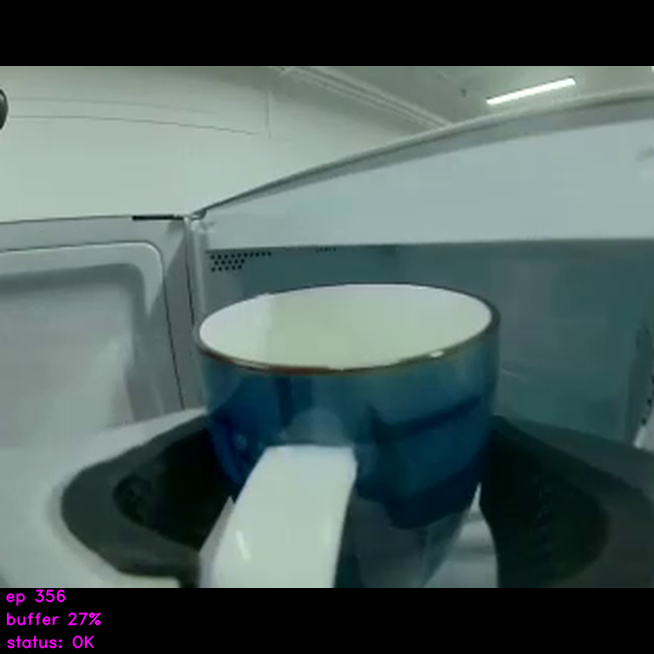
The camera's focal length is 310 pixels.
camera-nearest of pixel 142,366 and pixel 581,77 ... Pixel 142,366.
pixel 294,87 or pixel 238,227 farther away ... Pixel 294,87.
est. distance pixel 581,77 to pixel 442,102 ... 2.5 m.
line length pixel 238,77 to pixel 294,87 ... 0.7 m.
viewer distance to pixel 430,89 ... 4.3 m.
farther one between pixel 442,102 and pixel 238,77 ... Pixel 442,102.
